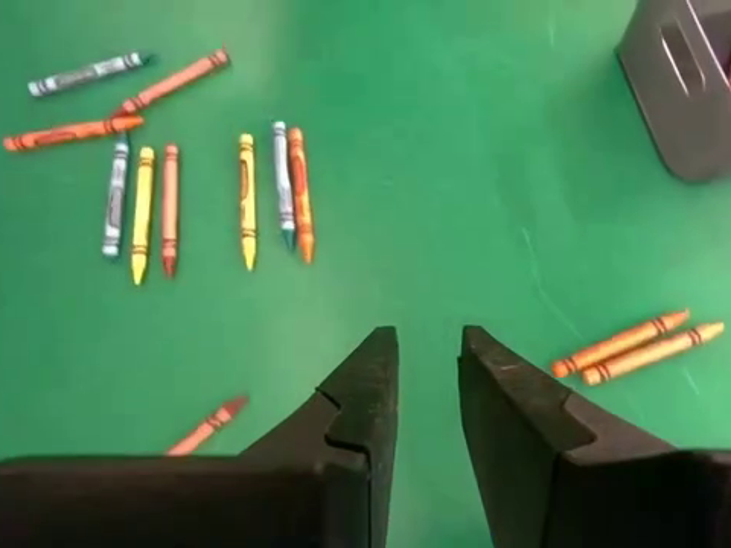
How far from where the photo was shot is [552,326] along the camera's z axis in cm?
29.5

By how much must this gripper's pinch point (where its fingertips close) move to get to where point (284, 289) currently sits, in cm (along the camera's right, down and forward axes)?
(-6.6, -0.8, 20.2)

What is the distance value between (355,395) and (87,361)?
11.32 inches

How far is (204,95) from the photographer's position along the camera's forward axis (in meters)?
0.35

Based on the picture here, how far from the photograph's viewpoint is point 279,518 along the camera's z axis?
0.04m

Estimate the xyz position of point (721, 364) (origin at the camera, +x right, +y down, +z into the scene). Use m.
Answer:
(0.213, 0.054, 0.283)

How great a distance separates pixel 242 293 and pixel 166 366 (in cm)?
6.2

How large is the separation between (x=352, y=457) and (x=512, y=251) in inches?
10.64

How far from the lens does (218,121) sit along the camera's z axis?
0.34 m

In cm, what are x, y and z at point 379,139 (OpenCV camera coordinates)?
(1.0, -9.1, 33.3)

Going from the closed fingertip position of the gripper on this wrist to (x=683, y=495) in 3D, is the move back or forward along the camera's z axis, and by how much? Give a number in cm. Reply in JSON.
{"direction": "back", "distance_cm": 6.9}

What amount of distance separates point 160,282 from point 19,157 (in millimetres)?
139

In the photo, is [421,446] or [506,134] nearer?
[421,446]

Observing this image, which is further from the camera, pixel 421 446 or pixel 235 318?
pixel 235 318

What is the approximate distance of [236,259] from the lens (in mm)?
317

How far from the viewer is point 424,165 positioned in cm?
32.7

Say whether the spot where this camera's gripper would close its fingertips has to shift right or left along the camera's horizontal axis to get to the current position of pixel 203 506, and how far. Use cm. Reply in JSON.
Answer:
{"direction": "left", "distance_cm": 2.7}

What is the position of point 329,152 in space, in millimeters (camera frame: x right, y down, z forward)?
(-24, -81, 332)

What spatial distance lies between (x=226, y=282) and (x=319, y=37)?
18.8 centimetres

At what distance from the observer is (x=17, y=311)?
12.46 inches

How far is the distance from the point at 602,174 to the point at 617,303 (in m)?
0.09

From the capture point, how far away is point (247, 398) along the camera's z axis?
0.967 ft

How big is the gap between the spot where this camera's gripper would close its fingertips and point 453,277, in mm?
202

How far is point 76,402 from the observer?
30.0 centimetres

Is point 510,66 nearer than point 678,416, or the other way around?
point 678,416
